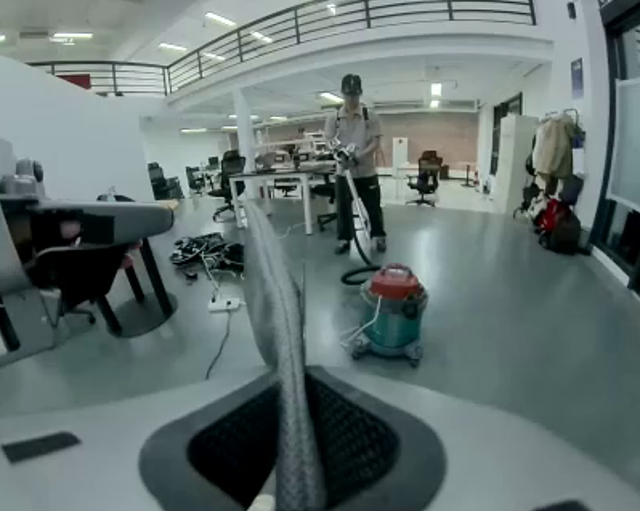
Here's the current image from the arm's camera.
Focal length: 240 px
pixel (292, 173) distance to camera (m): 2.61
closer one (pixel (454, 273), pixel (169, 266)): pixel (454, 273)
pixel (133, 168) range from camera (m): 3.43
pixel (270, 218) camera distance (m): 3.73
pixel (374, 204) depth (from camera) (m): 2.36
